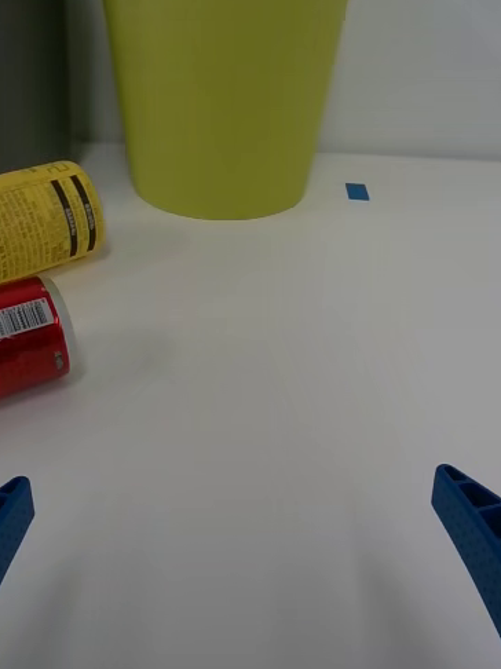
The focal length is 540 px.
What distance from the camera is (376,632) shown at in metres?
0.187

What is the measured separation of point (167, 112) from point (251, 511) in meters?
0.289

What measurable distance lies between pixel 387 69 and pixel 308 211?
0.625ft

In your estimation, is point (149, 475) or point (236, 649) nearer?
point (236, 649)

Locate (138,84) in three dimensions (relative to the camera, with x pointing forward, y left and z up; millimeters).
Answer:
(383, 81, 180)

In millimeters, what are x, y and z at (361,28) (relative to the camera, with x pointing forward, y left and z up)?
(502, -103, 286)

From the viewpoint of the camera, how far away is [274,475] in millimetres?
237

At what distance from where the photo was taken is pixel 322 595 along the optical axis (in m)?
0.196

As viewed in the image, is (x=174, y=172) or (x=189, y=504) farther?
(x=174, y=172)

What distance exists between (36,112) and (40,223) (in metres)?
0.148

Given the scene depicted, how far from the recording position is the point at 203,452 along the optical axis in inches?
9.64

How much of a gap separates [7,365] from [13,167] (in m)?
0.245

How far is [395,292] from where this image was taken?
362mm

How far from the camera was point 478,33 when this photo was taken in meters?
0.509

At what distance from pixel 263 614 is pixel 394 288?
238 millimetres

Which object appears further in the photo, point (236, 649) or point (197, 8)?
point (197, 8)

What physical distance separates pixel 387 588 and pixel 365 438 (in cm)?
7.3

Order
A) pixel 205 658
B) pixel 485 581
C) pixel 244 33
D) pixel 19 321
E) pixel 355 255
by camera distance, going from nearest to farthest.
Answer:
pixel 485 581
pixel 205 658
pixel 19 321
pixel 244 33
pixel 355 255

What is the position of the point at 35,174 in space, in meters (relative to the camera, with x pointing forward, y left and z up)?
(0.330, 0.134, 0.100)

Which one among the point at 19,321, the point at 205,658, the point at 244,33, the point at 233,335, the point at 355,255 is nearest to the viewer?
the point at 205,658

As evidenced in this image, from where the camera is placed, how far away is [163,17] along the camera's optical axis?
0.338 meters

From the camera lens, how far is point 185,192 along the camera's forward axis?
0.422 m

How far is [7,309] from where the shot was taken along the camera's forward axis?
0.240 m
